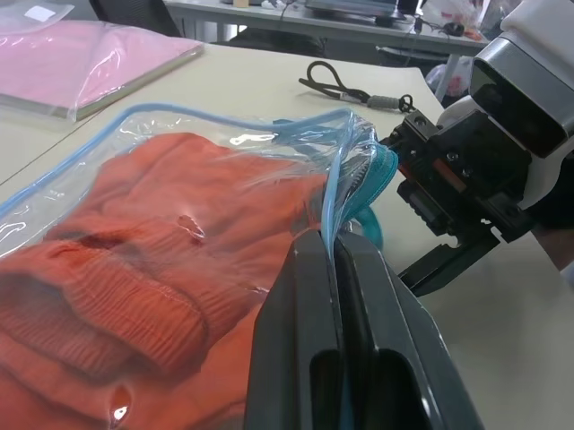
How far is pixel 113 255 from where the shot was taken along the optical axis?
0.136m

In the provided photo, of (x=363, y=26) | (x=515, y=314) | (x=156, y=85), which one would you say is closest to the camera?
(x=515, y=314)

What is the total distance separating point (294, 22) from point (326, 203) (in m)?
1.028

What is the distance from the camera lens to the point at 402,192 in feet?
0.673

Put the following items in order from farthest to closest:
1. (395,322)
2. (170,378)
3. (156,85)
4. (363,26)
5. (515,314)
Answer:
(363,26), (156,85), (515,314), (170,378), (395,322)

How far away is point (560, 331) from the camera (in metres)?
0.207

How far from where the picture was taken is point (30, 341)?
0.128m

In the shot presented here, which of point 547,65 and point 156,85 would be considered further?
point 156,85

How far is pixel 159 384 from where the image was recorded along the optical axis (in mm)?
119

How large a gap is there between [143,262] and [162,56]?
0.454 meters

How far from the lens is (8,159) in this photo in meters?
0.284

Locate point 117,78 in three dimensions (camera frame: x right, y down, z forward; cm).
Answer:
(-20.4, -16.8, 42.2)

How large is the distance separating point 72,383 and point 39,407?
1.3 centimetres

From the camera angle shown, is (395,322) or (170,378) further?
(170,378)

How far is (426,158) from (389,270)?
0.124 metres

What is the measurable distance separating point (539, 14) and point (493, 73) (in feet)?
0.069

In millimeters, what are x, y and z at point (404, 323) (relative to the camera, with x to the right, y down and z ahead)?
(20, 19, 61)

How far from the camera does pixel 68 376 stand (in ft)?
0.412

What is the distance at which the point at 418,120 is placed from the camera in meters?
0.183

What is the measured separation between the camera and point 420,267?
174mm

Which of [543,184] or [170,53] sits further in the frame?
[170,53]

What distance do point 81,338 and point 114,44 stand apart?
516 millimetres

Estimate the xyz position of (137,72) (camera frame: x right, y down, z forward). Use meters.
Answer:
(-0.189, -0.185, 0.444)
